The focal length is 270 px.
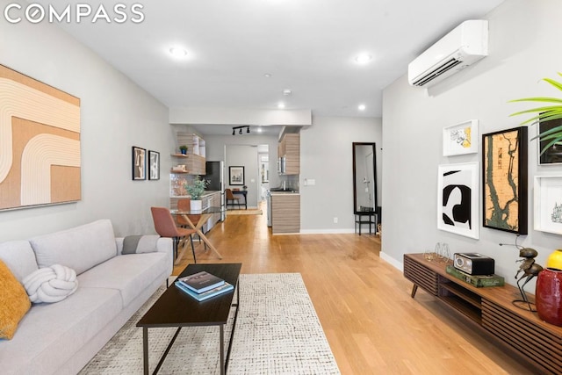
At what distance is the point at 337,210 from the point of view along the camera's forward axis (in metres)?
6.08

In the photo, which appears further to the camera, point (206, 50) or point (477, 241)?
point (206, 50)

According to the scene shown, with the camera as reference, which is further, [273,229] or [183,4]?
[273,229]

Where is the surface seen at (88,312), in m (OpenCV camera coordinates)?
(-1.17, 0.76, 1.65)

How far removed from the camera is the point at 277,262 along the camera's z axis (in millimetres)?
4012

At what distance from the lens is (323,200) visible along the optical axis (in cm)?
605

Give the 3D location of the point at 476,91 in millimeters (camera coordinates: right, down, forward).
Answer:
(1708, -837, 2371)

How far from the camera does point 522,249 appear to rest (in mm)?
1703

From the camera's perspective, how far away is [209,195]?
6680 mm

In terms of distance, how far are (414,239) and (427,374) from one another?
184cm

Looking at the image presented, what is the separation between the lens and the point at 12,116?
1.96 meters

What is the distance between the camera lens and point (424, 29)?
2504mm

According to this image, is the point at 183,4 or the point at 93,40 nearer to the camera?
the point at 183,4

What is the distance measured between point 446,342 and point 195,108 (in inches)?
200

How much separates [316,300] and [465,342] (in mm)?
1250

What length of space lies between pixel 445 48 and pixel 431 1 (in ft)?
1.52

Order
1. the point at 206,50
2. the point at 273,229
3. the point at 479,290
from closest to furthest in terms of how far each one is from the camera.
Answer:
1. the point at 479,290
2. the point at 206,50
3. the point at 273,229

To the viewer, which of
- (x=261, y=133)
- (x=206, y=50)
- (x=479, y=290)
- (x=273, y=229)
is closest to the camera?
(x=479, y=290)

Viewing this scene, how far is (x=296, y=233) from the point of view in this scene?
6.04 metres

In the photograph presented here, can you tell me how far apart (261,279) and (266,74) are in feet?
8.59

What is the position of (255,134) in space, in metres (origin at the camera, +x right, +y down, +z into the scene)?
(-0.81, -1.65, 8.51)

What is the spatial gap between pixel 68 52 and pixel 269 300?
3.08m

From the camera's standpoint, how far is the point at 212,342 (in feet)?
6.72
